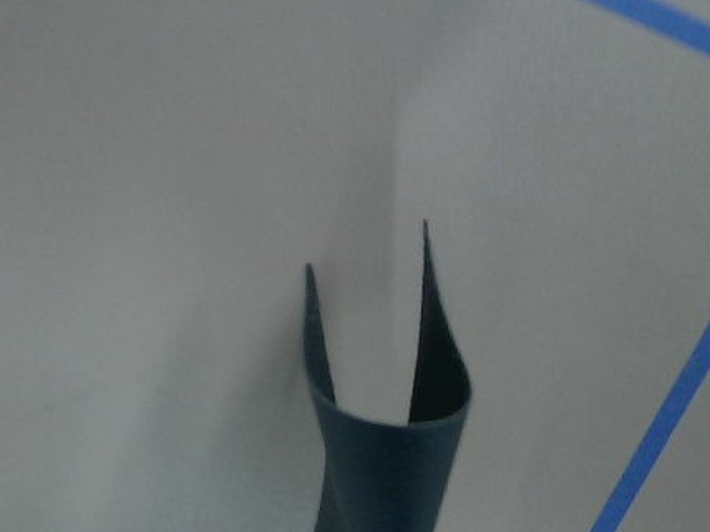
Operator: What's the z-distance of the spot at (269,164) from the camera (mm)? Number only.
Robot: 298
Operator: Range to the spot at (498,186) (mm)? Number only.
Robot: 302
Operator: Where along the depth axis is the spot at (155,423), counting from the camera (mm)? Number only.
Robot: 322
Operator: For this image, determine the depth of the spot at (106,193). Report lengths in mm. Number only.
Robot: 299
Operator: Measure how far the spot at (140,335) and the spot at (106,193) are from each other. Report lengths in mm. Number only.
Robot: 60
Operator: Could you estimate how far the spot at (175,426) is from the camera (mm)? Number only.
Robot: 322
Operator: Tell me the distance from the camera to the spot at (511,363). Report lengths in mm. Number only.
Robot: 318
Operator: Estimate the camera's range to the spot at (140,335). Report lengths in mm. Number only.
Robot: 313
